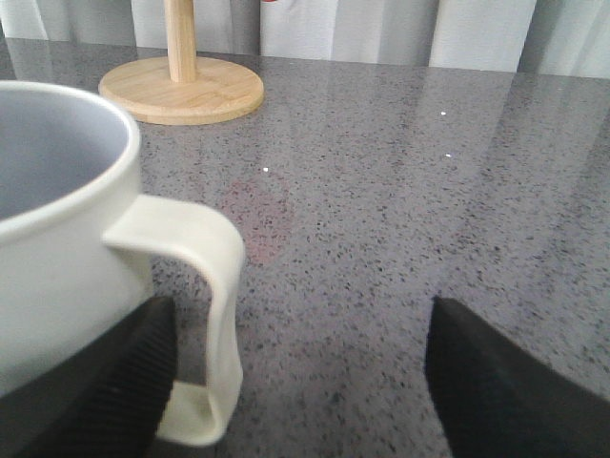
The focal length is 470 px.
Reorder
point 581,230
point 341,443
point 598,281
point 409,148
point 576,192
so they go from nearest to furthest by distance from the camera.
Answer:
1. point 341,443
2. point 598,281
3. point 581,230
4. point 576,192
5. point 409,148

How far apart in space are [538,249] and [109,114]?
0.723ft

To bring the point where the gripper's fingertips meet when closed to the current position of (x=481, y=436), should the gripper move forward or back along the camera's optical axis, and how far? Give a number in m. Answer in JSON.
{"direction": "back", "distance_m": 0.022}

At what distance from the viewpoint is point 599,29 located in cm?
48.6

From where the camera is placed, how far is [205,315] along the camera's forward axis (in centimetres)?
19.6

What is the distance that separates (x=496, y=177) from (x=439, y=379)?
0.227 meters

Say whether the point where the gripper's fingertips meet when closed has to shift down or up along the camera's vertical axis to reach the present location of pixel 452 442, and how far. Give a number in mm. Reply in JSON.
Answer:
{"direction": "down", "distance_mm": 20}

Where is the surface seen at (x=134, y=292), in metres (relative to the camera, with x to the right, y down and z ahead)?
(-0.043, 0.019, 0.121)

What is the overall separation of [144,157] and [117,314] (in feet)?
0.674

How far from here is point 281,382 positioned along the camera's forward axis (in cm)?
17.2

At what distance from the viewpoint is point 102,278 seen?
0.106 meters

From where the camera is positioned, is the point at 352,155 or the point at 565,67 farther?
the point at 565,67

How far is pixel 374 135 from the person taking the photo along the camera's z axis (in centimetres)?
35.8

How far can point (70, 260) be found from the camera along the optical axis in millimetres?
96

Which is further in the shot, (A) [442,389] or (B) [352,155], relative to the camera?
(B) [352,155]

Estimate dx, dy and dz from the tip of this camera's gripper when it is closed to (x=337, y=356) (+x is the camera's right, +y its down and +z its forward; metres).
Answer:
(0.011, 0.022, 0.067)

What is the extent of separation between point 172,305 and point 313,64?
1.359 ft

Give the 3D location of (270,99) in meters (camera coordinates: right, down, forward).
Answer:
(-0.027, -0.101, 0.402)

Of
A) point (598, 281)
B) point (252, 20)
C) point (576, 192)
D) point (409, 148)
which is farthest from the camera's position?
point (252, 20)

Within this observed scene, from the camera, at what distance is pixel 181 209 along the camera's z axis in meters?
0.111

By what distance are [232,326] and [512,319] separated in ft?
0.446

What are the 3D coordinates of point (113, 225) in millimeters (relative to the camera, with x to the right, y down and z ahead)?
(-41, 2, 103)

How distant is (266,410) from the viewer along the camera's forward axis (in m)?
0.163

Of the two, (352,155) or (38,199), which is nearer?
(38,199)

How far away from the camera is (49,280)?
9.4 centimetres

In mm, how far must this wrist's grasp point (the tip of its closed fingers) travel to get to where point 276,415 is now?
59

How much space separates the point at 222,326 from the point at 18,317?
44 millimetres
